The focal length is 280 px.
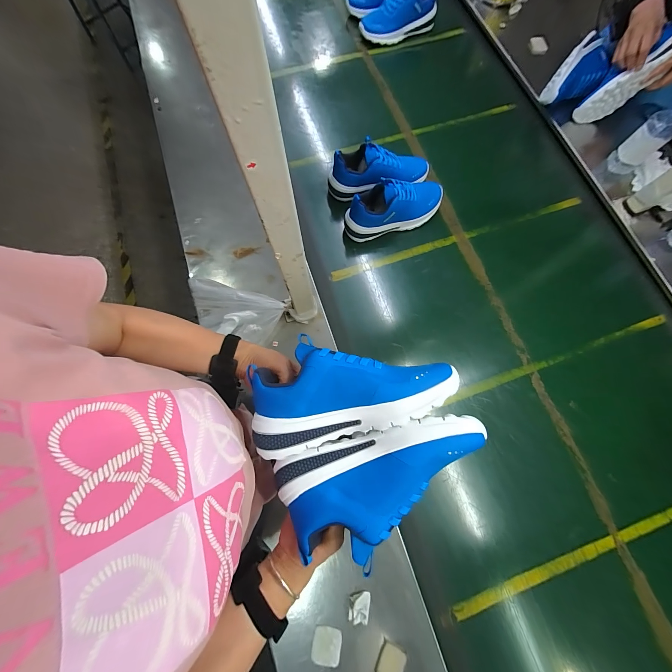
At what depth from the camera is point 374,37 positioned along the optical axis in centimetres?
91.2

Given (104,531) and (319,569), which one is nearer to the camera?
(104,531)

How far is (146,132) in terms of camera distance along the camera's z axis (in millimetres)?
1606

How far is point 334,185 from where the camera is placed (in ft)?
2.385

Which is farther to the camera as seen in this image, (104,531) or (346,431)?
(346,431)

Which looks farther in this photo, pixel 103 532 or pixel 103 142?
pixel 103 142

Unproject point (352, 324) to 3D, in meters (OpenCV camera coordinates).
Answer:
(0.040, -0.028, 0.670)

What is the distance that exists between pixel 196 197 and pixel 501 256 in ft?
3.336

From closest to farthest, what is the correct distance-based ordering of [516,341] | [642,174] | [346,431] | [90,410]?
[90,410], [346,431], [516,341], [642,174]

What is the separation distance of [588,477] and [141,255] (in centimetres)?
197.8

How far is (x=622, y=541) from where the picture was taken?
54.9 centimetres

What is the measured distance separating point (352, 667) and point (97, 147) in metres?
2.600

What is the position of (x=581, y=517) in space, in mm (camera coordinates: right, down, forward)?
(485, 359, 559)

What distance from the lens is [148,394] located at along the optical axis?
0.241 metres

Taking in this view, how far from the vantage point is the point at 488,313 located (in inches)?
26.21

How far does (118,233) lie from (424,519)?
76.82 inches

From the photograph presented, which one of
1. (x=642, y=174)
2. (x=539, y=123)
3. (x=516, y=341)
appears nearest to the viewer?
(x=516, y=341)

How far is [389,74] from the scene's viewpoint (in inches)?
38.09

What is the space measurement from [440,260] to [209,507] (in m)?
0.677

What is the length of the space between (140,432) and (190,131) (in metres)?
0.944

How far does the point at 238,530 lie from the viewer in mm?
302

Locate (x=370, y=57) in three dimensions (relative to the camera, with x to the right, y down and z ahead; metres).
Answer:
(0.111, -0.909, 0.926)

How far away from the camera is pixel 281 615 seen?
331 millimetres
